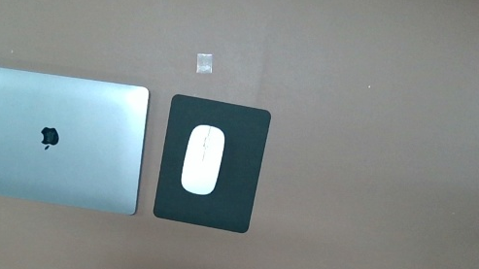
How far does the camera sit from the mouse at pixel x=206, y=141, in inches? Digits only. 24.2
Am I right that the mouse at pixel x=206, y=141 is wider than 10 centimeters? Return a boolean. false
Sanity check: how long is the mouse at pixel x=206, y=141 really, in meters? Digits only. 0.113
